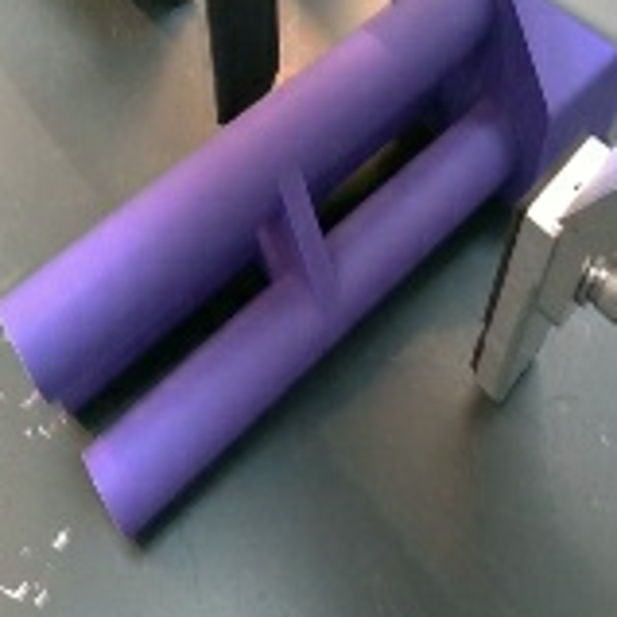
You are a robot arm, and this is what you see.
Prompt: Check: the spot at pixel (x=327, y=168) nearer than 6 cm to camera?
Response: No

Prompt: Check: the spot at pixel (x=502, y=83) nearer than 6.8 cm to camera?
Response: No

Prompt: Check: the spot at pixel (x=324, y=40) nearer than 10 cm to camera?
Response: No

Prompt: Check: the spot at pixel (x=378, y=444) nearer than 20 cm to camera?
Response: Yes

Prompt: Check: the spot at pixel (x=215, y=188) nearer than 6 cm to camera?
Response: No

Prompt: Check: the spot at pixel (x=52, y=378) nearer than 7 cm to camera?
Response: No

